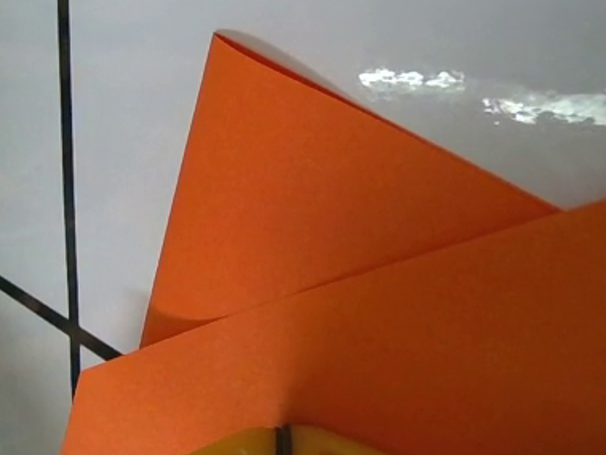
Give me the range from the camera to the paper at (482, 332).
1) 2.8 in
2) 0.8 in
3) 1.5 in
1) 2.8 in
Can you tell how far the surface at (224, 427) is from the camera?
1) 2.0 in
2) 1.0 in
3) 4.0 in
3) 4.0 in
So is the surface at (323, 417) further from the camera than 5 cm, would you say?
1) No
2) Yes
2) Yes
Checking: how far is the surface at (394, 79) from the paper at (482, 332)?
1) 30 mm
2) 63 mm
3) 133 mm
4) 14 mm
1) 30 mm
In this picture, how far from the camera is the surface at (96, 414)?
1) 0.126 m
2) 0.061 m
1) 0.126 m
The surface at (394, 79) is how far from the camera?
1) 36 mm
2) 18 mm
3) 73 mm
3) 73 mm
